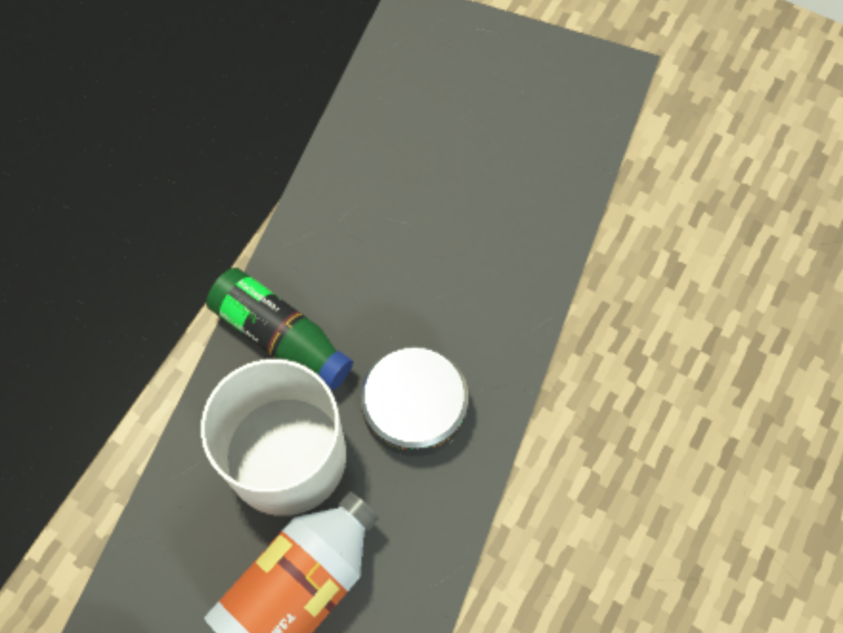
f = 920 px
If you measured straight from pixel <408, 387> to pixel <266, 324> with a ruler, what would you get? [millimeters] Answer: 125
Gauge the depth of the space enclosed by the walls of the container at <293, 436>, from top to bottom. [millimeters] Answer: 85
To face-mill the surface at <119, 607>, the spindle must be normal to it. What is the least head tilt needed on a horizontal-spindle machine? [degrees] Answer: 90
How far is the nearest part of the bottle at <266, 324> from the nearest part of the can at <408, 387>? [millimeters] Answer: 17
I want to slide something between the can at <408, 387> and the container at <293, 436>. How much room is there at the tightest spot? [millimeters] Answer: 20
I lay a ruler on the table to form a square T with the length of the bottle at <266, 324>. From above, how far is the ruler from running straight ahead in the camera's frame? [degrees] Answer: 37
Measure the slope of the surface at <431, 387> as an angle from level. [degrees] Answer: 0
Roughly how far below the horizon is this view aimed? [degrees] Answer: 67
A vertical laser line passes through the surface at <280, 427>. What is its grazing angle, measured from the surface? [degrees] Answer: 90
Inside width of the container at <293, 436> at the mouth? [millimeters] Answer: 94
